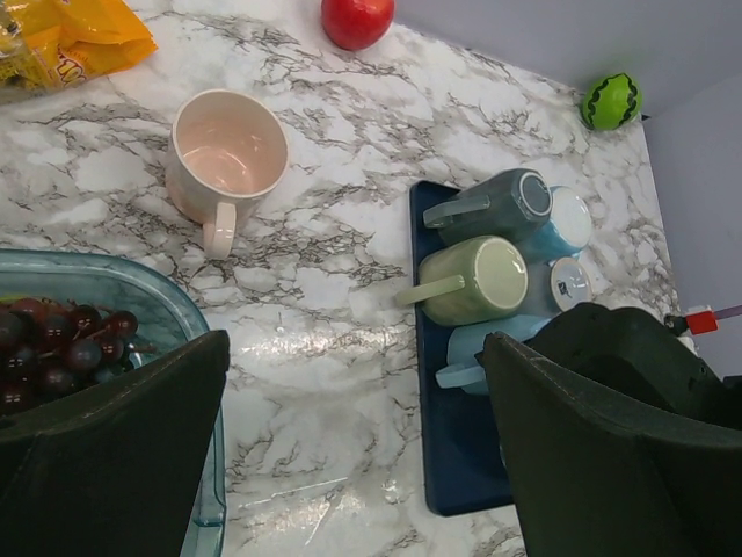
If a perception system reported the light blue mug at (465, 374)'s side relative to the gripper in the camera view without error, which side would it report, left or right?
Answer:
Right.
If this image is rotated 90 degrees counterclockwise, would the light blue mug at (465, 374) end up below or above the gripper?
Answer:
Above.
